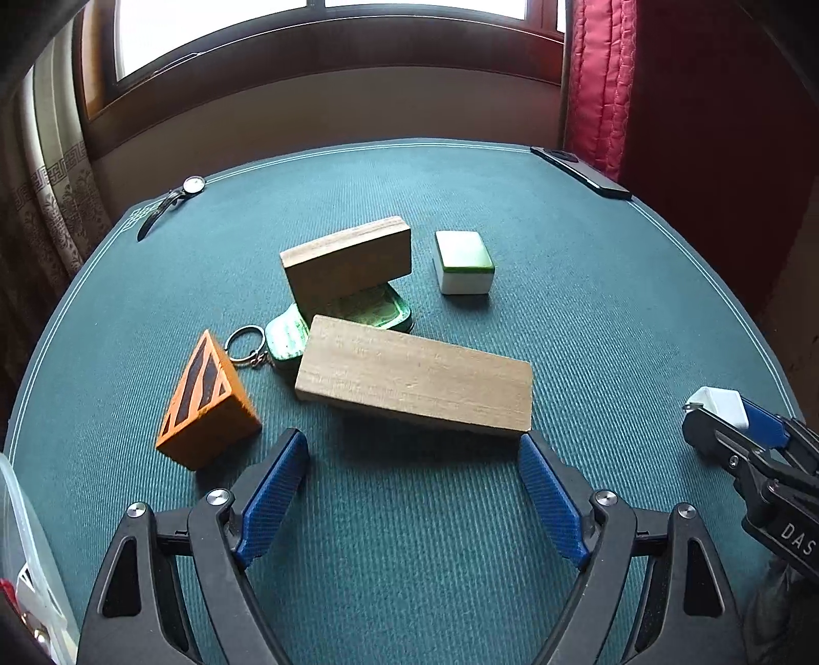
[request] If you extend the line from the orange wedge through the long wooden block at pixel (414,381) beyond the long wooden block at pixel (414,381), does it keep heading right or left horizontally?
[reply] Right.
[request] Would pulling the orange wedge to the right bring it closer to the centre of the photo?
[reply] Yes.
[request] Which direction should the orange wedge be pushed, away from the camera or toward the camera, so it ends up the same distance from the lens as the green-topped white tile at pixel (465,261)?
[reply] Away from the camera.
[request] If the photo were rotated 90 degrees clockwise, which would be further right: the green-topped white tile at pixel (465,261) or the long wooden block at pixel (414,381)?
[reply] The green-topped white tile.
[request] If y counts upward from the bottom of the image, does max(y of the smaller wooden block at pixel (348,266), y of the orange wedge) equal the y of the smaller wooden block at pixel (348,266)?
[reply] Yes.
